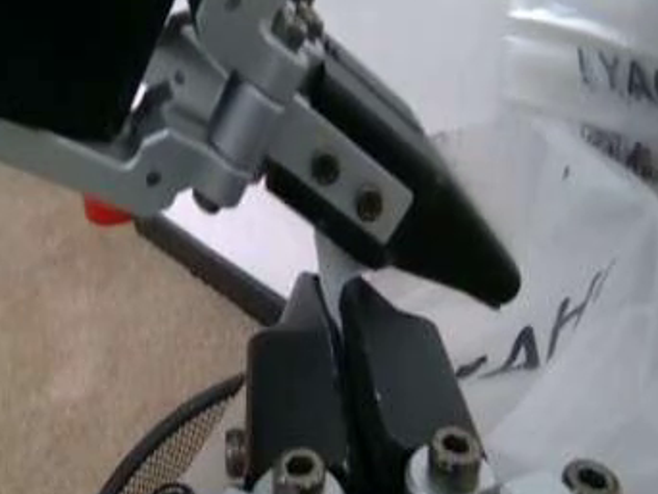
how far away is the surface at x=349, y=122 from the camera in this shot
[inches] 4.9 inches
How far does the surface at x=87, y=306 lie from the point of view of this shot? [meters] 0.886 meters
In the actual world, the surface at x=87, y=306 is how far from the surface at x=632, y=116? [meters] 0.735 meters
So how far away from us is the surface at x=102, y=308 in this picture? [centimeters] 88.4 centimeters
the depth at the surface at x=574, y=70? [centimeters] 41.3 centimeters
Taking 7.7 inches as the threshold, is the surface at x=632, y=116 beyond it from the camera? yes
